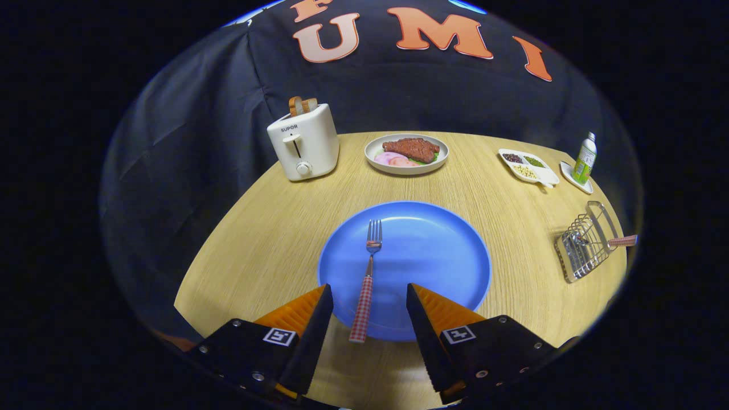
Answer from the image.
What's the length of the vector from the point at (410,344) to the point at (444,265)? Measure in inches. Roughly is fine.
5 inches

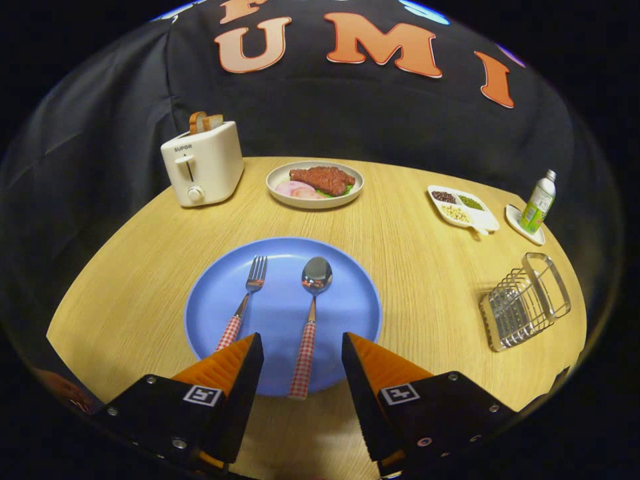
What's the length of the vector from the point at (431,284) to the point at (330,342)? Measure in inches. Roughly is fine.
6 inches

